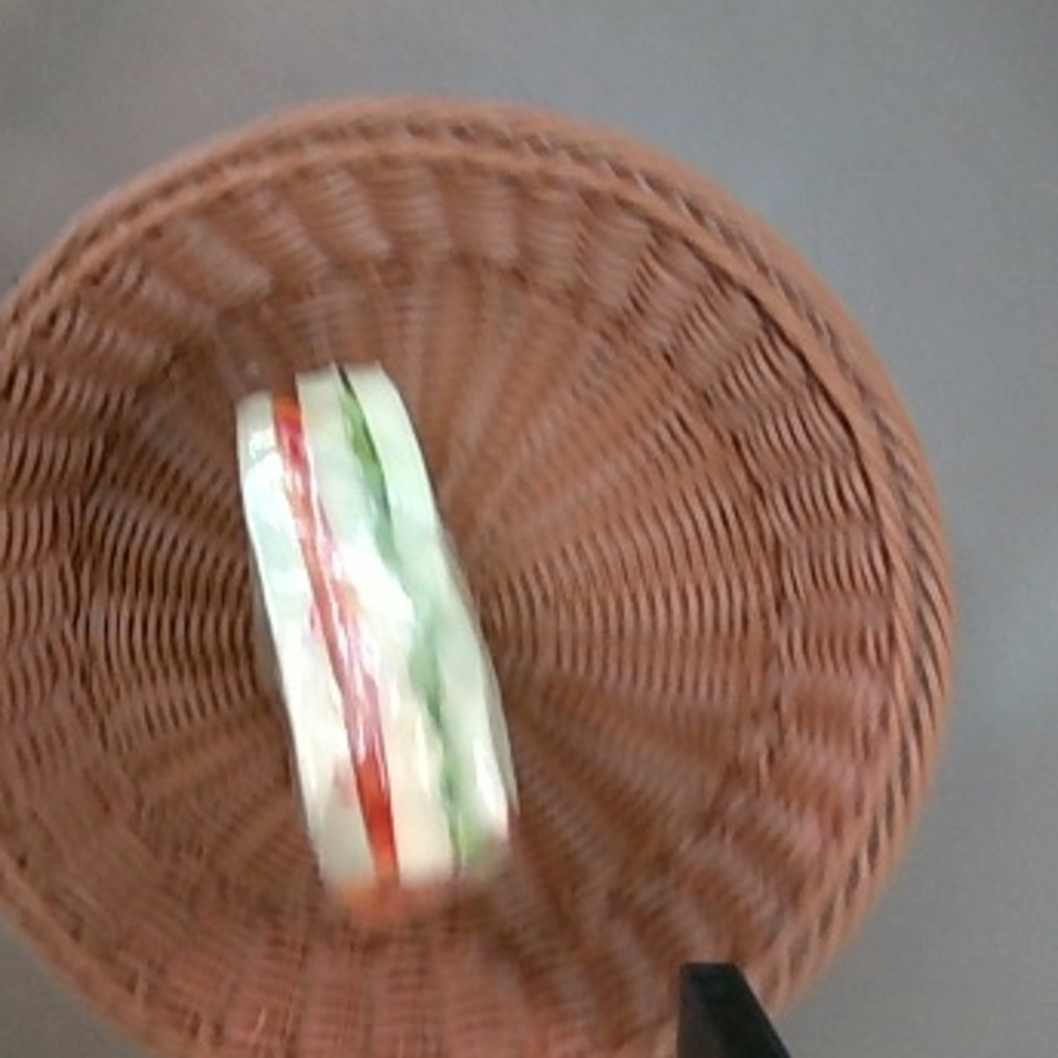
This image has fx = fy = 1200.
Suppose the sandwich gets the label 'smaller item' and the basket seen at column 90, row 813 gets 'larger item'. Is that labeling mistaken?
no
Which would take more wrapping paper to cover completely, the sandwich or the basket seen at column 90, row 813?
the basket
